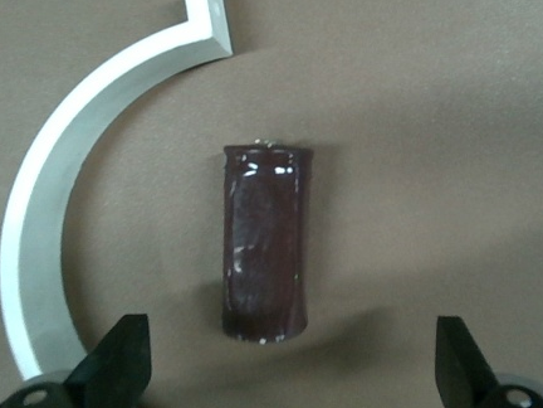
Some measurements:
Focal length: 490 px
1. How big a vertical shift, in the gripper's own frame, aims the gripper at the capacitor (inches)?
1.4 in up
2. How much should the hand move in the plane at right angles to the fingers to point right at the white bracket (inches)?
3.3 in to the left; 1.8 in up
3. The white bracket: how far in front of the fingers, along the direction the hand points (inches)?
about 0.4 in
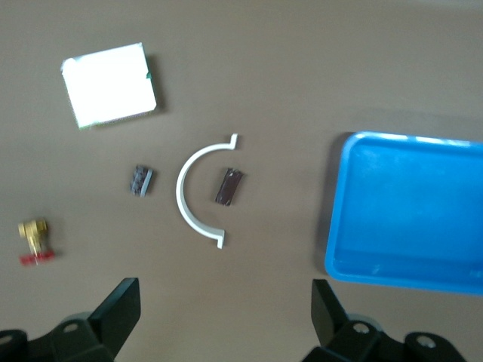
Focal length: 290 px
4. How big a vertical shift, in the gripper's own frame, aims the gripper at the electrolytic capacitor (inches)?
1.5 in up
5. The electrolytic capacitor: how far in front of the fingers, along the direction the hand points (inches)?
about 13.1 in
